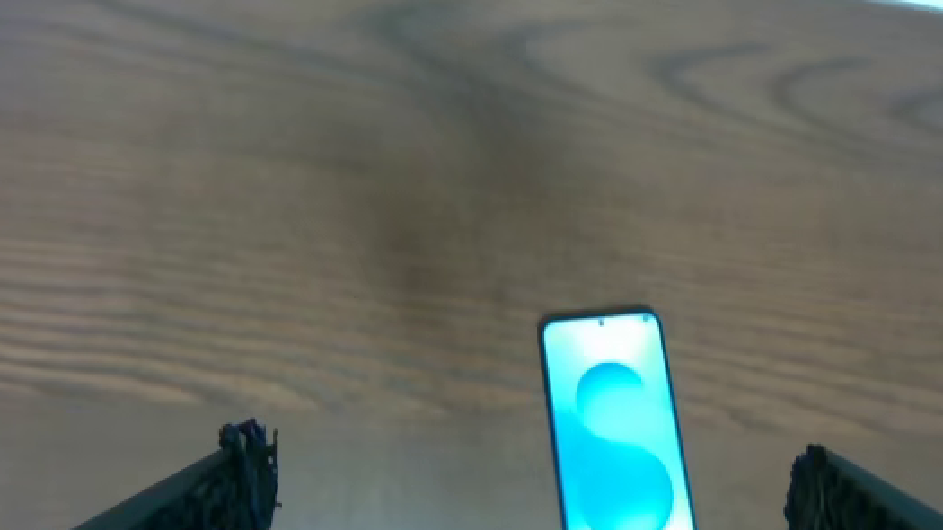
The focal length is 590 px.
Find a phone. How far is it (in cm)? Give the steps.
Pixel: (616, 437)
Edges: (556, 462), (681, 446)
Size in the image = √((681 − 556)² + (462 − 446)²) = 126 px
Real size ≈ 7.4 cm
Depth = focal length × real size ÷ size in the image = 590 × 7.4 ÷ 126 = 34.7 cm
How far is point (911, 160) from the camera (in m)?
0.439
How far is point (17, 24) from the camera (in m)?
0.347
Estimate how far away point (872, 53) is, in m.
0.463
